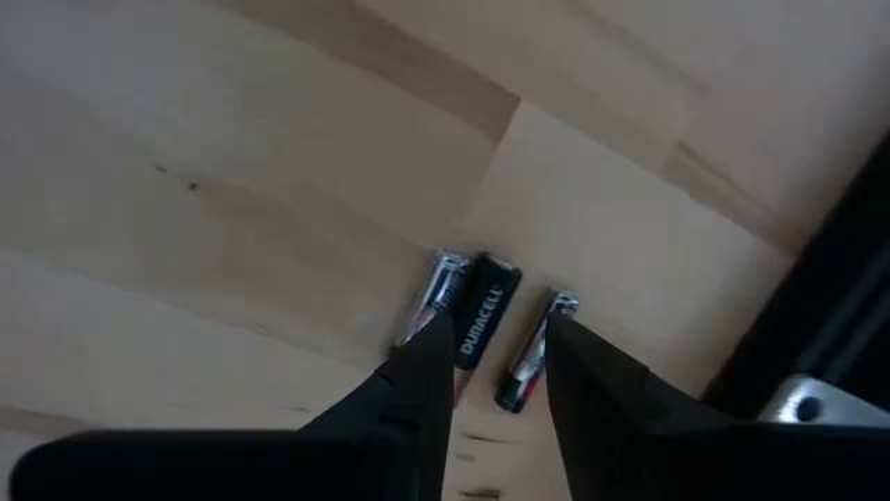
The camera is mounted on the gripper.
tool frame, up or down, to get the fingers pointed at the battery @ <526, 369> Move the gripper down.
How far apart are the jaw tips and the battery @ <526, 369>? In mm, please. The battery @ <526, 369> is 43 millimeters away.
